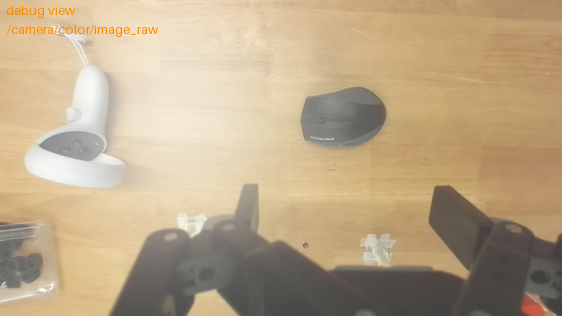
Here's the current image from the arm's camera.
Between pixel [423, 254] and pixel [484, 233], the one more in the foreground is pixel [484, 233].
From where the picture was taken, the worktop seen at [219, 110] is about 39.8 cm away.
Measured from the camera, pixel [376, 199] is 43.0 cm away.
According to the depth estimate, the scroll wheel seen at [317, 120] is 37.9 cm from the camera.
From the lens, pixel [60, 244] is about 43.4 cm away.
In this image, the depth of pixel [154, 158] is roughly 41.0 cm.
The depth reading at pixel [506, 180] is 42.9 cm.
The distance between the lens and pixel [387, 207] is 43.3 cm.
